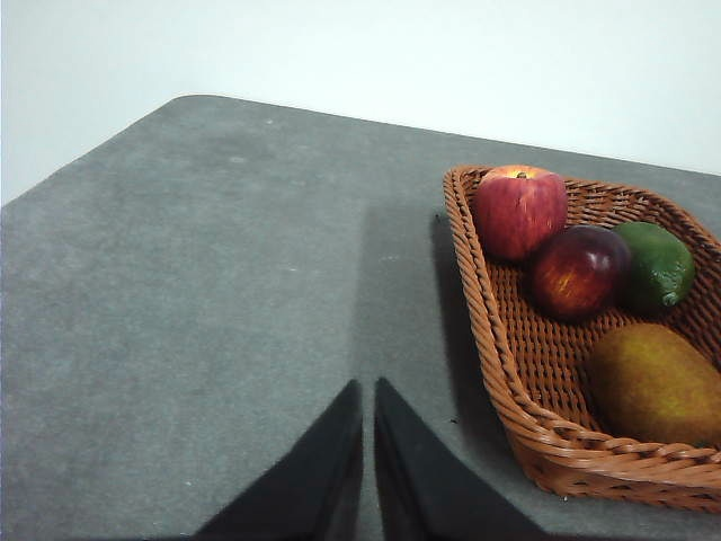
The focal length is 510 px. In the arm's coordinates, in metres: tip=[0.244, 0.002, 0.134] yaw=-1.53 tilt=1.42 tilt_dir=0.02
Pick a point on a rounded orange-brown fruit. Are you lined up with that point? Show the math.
Rounded orange-brown fruit: pixel (657, 383)
Where the gripper would land if lowered vertically: below the image
Offset right in the image ~ 0.152 m
Offset up in the image ~ 0.103 m
Image right, in the arm's axes = (cos(yaw), sin(yaw)) = (cos(-1.53), sin(-1.53)) = (0.041, -0.999)
Image up, in the arm's axes = (-sin(yaw), cos(yaw)) = (0.999, 0.041)
Move = offset right * image right + offset up * image up = 0.152 * (0.041, -0.999) + 0.103 * (0.999, 0.041) = (0.109, -0.148) m
Goal = tip + move = (0.244, 0.002) + (0.109, -0.148) = (0.353, -0.146) m
Length of the move = sqrt(0.109**2 + (-0.148)**2) = 0.184 m
Lined up (within 0.02 m)? 0.184 >= 0.02, so no
